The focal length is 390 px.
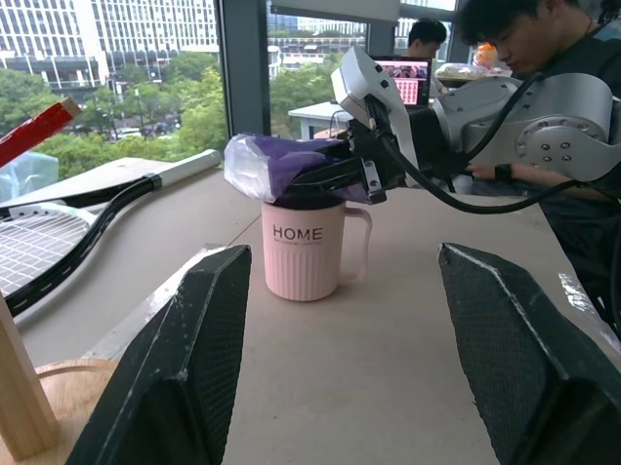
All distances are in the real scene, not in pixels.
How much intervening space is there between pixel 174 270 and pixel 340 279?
0.558ft

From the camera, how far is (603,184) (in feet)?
0.928

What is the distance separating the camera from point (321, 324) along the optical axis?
32.5 cm

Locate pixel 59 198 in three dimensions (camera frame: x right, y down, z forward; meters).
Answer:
(-0.343, -0.047, 0.528)

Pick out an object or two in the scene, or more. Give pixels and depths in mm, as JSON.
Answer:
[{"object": "mug", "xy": [303, 251], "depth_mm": 331}]

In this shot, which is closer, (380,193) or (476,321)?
(476,321)

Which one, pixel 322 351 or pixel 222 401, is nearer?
pixel 222 401

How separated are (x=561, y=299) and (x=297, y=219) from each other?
0.861ft

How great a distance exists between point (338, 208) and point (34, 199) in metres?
0.489

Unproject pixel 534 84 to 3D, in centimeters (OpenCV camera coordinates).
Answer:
(15.7, -10.5, 27.2)

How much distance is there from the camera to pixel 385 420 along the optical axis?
247 mm

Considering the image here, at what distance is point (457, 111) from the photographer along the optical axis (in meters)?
0.280

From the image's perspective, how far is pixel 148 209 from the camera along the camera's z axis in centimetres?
54.1

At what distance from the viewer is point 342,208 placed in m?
0.327

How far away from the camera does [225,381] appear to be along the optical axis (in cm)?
7.3

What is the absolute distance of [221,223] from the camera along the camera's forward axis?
50.5cm

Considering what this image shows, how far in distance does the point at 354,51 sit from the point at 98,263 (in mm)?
333

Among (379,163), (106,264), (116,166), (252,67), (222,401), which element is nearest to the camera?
(222,401)
